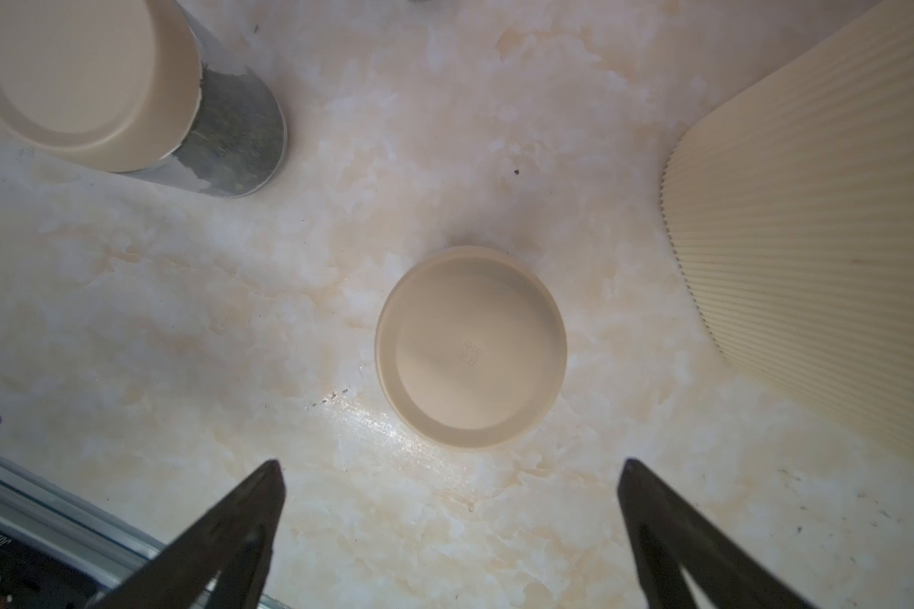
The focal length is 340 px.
Input: From the jaws, how far left or right is the cream ribbed bin at 818,264? A rough figure will do.
Output: It comes to 161 millimetres to the right.
Input: How far should I advance the hand so its fingertips are level with the cream ribbed bin at 818,264? A rough figure will do.
Output: The cream ribbed bin at 818,264 is 78 millimetres ahead.
Input: wrist camera vertical offset from the tool axis to the cream ribbed bin at 818,264
A rough figure will do.
Output: 31 millimetres up relative to the gripper axis.
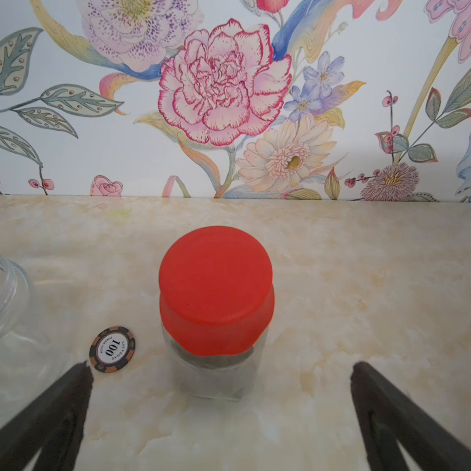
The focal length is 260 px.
Input: From the jaws, how far left or right is the red-capped jar? A rough figure will do.
Output: It comes to 3 millimetres to the left.
Input: How far should I advance the hand so its fingertips are level with the red-capped jar? A rough figure will do.
Output: The red-capped jar is 38 millimetres ahead.
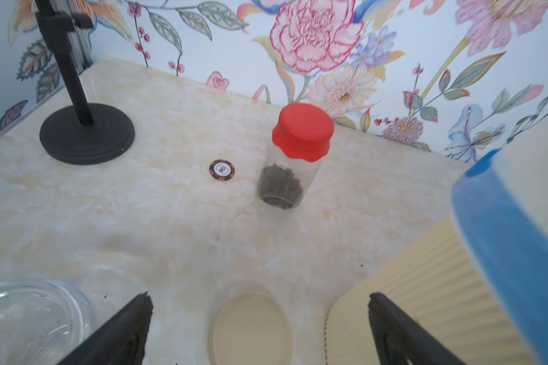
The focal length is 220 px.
Input: From the jaws, how far left or right is the beige lid at 250,335? A rough figure will do.
Output: It comes to 11 millimetres to the left.
Input: How far should I advance the hand so its fingertips are level with the red-capped jar at 289,159? A rough figure will do.
Output: The red-capped jar at 289,159 is 176 millimetres ahead.
